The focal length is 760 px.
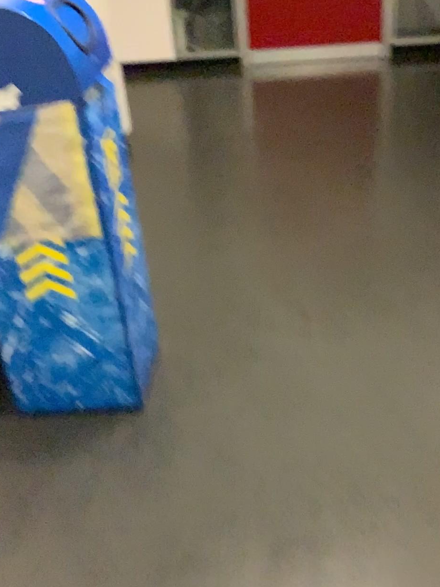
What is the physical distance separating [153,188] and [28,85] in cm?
195

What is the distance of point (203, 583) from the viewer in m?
1.63

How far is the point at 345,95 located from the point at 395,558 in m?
3.75

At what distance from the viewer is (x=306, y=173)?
3679mm

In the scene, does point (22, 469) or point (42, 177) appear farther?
point (22, 469)

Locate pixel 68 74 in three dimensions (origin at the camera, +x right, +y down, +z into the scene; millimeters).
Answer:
(-340, -491, 1751)

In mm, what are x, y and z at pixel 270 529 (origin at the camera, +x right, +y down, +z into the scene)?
(118, 550, 1744)

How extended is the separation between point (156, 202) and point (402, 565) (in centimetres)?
226

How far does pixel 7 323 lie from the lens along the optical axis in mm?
2089

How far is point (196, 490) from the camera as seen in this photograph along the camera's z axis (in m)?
1.88

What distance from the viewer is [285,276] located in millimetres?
2808

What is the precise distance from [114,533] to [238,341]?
854 mm

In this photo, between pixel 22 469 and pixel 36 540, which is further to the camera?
pixel 22 469

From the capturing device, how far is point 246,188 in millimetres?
3586

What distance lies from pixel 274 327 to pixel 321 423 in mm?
527

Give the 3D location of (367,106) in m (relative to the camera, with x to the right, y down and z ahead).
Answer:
(0.89, -1.13, 4.62)

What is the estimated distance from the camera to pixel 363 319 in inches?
98.6

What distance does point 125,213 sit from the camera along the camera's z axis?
195cm

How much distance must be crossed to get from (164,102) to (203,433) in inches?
128

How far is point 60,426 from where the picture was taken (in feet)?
7.07
